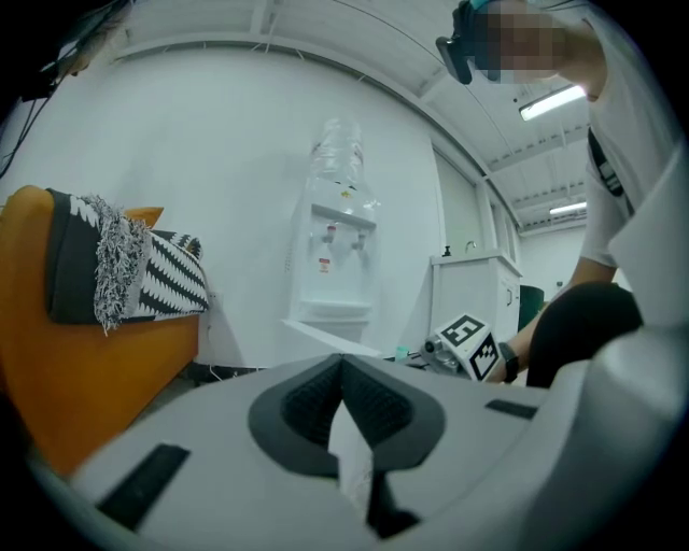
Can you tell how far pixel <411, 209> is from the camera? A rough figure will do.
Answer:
Pixel <411, 209> is at a depth of 112 cm.
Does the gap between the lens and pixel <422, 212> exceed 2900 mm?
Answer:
Nope.
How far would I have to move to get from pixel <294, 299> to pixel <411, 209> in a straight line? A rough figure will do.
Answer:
The distance separating pixel <294, 299> and pixel <411, 209> is roughly 110 cm.
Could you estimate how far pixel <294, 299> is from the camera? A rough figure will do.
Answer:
Pixel <294, 299> sits 43 cm from the camera.
